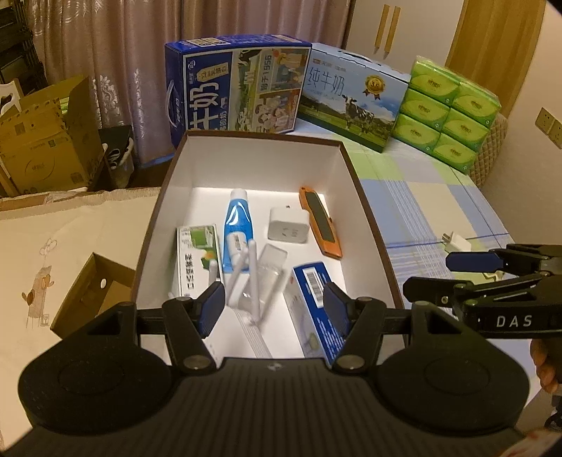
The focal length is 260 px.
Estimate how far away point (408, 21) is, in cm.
67.2
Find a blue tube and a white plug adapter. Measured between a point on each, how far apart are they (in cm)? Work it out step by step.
Blue tube: at (238, 225), depth ≈ 38.3 cm
White plug adapter: at (288, 230), depth ≈ 37.5 cm
Difference in the image plane ≈ 7.4 cm
Depth difference = 38.3 - 37.5 = 0.8 cm
Total distance = √(difference in the image plane² + depth difference²) = √(7.4² + 0.8²) = 7.4 cm
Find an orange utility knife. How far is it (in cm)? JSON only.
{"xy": [320, 228], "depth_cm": 39.8}
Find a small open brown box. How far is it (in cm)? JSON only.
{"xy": [91, 291], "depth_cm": 48.4}
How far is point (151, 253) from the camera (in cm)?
24.2
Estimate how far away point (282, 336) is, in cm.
30.1
